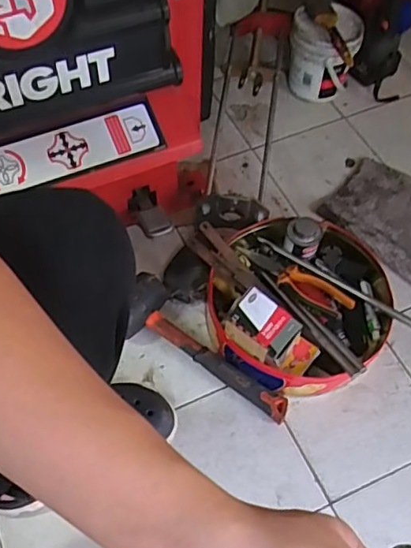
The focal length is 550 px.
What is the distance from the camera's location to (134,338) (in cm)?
80.4

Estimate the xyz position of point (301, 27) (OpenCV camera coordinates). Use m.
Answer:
(0.170, -0.435, 1.020)

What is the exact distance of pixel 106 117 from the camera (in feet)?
2.276

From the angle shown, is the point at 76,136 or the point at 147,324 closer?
the point at 76,136

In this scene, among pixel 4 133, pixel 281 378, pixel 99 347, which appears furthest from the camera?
pixel 281 378

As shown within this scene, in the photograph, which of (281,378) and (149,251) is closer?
(281,378)

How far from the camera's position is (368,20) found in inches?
42.83

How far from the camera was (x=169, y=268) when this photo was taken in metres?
0.875

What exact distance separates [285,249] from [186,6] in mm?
367

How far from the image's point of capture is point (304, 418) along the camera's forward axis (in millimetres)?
756

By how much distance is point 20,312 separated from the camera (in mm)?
256

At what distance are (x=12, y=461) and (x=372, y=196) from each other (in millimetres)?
837

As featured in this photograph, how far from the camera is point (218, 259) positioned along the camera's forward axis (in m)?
0.810

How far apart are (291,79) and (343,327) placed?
53.4 centimetres

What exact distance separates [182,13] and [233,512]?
2.363ft

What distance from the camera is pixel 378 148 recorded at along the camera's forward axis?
1.037 metres

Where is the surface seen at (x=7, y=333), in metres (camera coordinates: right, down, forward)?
(-0.089, 0.027, 0.246)

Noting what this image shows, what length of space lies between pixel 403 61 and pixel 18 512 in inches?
42.49

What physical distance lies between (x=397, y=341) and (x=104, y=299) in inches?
24.00

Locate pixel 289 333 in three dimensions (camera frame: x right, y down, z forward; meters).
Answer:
(0.111, 0.079, 0.724)

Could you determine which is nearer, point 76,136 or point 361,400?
point 76,136

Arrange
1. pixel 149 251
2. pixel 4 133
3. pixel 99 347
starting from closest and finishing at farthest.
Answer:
1. pixel 99 347
2. pixel 4 133
3. pixel 149 251

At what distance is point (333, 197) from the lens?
956mm
